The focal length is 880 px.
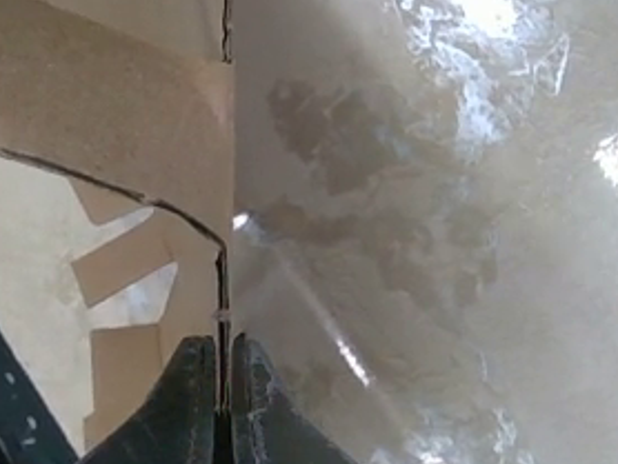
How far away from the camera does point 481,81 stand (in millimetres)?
363

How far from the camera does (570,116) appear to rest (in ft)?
1.157

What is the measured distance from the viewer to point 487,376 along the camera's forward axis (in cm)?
35.9

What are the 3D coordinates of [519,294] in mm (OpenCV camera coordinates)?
(83, 25, 356)

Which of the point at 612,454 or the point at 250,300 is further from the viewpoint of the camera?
the point at 250,300

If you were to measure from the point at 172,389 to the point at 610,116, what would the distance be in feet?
0.920

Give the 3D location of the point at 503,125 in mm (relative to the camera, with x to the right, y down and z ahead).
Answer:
(77, -43, 360)

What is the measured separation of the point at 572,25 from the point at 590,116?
3.7 centimetres

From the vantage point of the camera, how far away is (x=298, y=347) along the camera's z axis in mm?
381

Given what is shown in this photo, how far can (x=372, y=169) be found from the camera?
37.5cm

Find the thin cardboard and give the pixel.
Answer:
[61, 74]

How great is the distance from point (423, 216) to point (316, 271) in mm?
51

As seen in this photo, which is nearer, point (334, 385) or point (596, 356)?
point (596, 356)

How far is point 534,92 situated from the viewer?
0.357 meters

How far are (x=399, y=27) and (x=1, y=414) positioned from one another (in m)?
0.265

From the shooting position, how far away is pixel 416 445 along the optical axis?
0.366 m

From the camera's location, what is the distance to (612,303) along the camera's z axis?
0.346 metres

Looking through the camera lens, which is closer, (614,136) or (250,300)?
(614,136)
